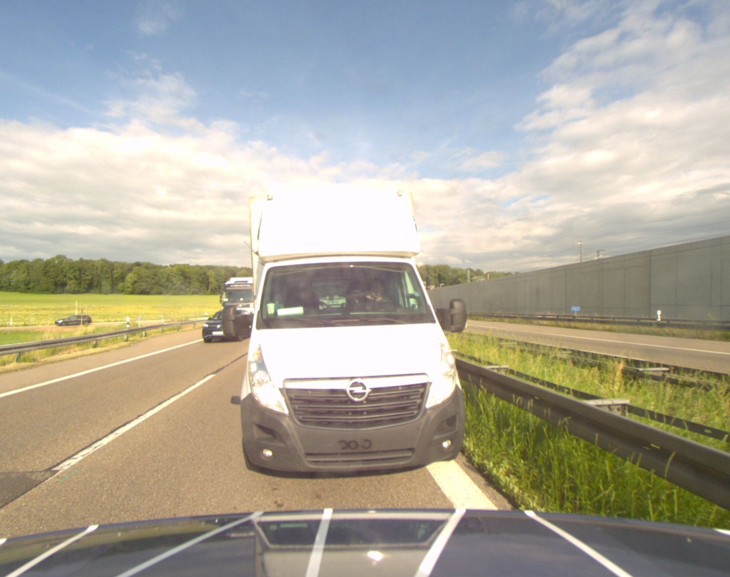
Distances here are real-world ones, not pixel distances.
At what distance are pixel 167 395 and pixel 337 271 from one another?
5.32 m

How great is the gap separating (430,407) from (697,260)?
1295 inches

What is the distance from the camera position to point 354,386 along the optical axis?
2989mm

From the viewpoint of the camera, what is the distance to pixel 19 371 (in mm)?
10687

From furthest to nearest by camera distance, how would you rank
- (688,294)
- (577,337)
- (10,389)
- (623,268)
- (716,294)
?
(623,268) → (688,294) → (716,294) → (577,337) → (10,389)

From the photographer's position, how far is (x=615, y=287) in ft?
115

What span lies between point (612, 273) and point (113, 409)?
3874 centimetres

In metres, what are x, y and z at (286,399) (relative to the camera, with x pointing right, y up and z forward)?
(-0.62, -0.85, 2.91)

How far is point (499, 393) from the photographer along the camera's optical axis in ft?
14.4

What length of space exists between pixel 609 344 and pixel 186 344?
64.7 ft

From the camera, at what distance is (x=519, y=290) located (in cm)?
5090

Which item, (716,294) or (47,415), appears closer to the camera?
(47,415)

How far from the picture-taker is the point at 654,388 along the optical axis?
5.33 metres

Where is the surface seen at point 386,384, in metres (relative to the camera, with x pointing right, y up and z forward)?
(0.15, -0.76, 3.07)

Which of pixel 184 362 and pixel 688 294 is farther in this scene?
pixel 688 294

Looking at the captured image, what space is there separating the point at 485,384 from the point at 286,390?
270 centimetres

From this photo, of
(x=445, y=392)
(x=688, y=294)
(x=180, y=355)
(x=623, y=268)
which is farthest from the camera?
(x=623, y=268)

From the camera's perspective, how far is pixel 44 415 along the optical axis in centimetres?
613

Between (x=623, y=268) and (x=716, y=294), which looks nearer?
(x=716, y=294)

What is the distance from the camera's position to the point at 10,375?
1025cm

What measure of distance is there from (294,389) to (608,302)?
39200 millimetres

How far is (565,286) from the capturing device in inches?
1649

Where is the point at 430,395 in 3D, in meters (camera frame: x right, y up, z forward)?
(0.50, -0.85, 3.12)
